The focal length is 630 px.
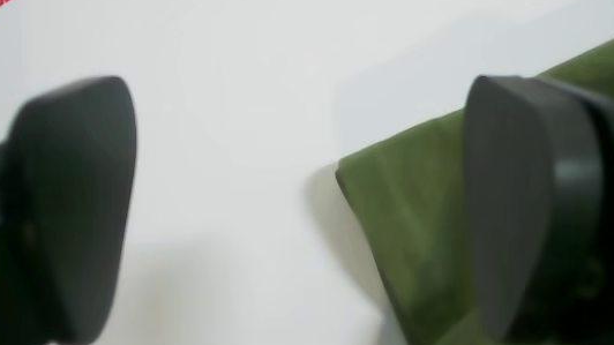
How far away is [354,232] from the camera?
22.0 centimetres

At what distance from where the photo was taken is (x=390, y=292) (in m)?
0.213

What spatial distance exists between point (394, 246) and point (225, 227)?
0.068 m

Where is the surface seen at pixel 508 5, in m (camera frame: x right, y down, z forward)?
(0.065, -0.054, 0.200)

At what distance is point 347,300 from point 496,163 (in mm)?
133

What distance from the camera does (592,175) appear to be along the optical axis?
77 millimetres

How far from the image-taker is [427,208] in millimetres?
205

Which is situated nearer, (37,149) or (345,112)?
(37,149)

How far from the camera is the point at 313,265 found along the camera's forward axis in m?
0.226

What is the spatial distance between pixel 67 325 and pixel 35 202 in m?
0.021

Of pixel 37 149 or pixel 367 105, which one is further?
pixel 367 105

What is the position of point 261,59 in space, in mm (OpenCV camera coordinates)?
(-17, -43, 236)

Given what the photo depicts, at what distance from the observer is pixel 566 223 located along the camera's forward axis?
78 millimetres

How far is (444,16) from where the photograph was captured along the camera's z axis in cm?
20.8

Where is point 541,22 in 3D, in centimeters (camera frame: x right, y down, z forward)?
(7.5, -4.8, 19.7)

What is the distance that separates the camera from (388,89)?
216 millimetres

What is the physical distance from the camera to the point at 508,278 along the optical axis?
0.090 meters

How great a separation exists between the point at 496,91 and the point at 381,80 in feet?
0.401

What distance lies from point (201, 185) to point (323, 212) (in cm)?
5.2

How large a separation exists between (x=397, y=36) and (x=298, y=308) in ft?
0.338

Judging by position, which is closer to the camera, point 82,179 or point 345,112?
point 82,179
